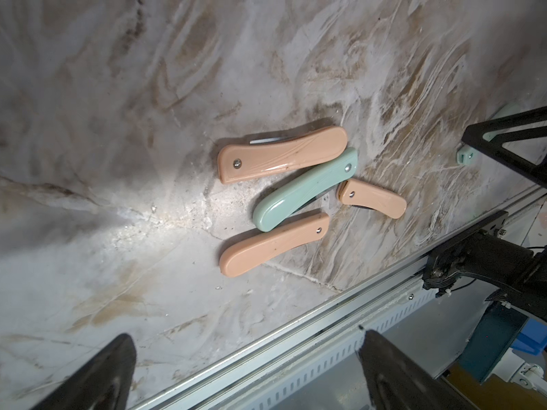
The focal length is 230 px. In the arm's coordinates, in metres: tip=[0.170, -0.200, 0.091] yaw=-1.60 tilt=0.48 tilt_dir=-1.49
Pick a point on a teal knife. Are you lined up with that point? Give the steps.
Teal knife: at (282, 202)
Spot straight below the gripper: (195, 247)
Error right in the picture ≈ 0.063 m
Error up in the picture ≈ 0.024 m
Picture right, in the arm's axes = (cos(yaw), sin(yaw)) = (cos(-1.60), sin(-1.60)) = (-0.029, -1.000)
Picture up, in the arm's axes = (-sin(yaw), cos(yaw)) = (1.000, -0.029)
Move = error right * picture right + error up * picture up = 0.063 * (-0.029, -1.000) + 0.024 * (1.000, -0.029) = (0.022, -0.064) m
Goal = tip + move = (0.170, -0.200) + (0.022, -0.064) = (0.192, -0.264) m
Length of the move = sqrt(0.022^2 + (-0.064)^2) = 0.068 m
Lined up (within 0.02 m)? 0.068 >= 0.02, so no
